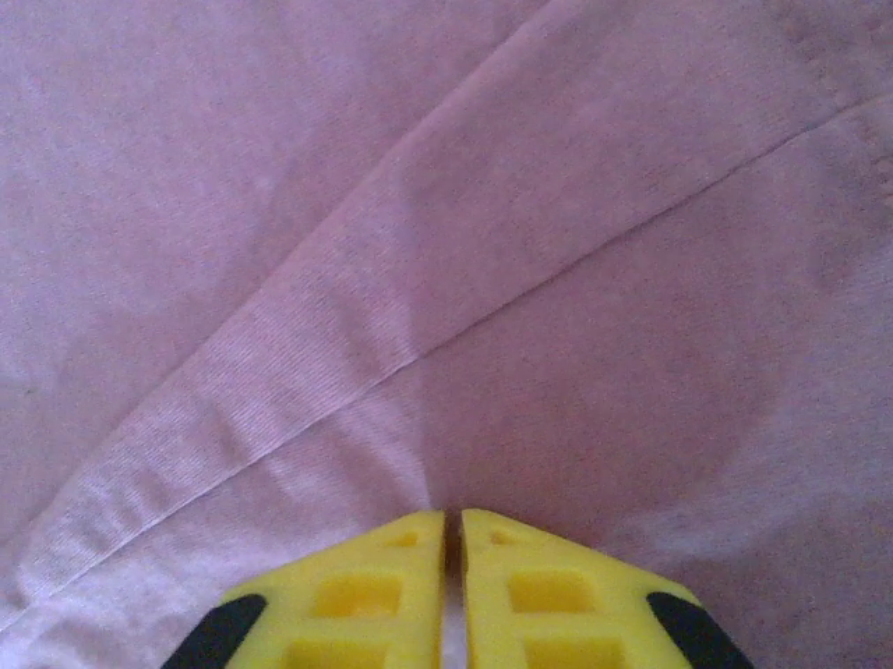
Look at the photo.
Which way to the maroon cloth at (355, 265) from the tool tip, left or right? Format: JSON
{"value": "left"}
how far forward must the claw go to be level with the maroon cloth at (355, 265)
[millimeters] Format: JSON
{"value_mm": 16}
